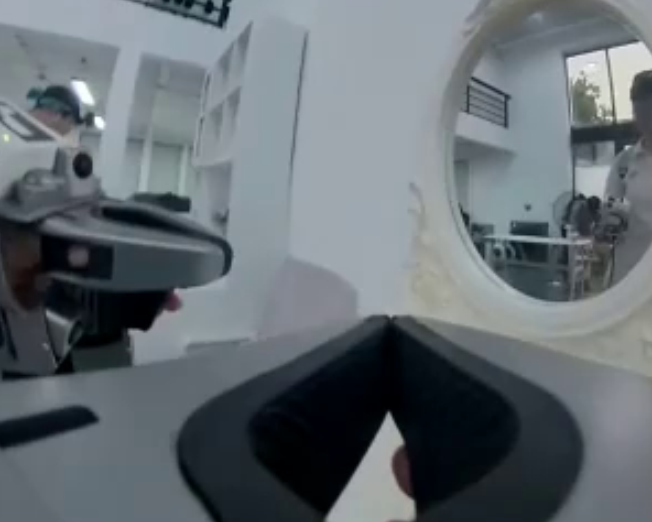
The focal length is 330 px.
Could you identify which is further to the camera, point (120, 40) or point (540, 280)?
point (120, 40)

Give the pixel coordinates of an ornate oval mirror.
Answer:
[569, 166]

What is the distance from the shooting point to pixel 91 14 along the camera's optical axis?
2.25 meters

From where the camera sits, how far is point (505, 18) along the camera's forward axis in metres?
0.46

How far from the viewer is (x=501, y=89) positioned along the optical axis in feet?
1.72

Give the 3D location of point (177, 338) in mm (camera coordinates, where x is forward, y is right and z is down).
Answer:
(1301, -563, 308)

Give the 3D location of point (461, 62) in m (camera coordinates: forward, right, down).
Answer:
(0.561, 0.276, -0.399)

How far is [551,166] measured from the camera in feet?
1.55

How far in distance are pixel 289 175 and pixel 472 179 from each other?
884 mm

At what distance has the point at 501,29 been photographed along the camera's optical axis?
480 mm

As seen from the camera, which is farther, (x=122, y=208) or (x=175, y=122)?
(x=175, y=122)

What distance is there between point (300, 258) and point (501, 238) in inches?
32.52

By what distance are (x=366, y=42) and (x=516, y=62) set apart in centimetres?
53.6

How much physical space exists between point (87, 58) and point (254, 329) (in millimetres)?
3356

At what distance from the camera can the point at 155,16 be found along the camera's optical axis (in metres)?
2.52

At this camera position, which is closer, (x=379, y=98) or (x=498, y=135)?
(x=498, y=135)

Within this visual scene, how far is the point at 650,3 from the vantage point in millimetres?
245

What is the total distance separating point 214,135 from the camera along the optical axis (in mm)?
1617
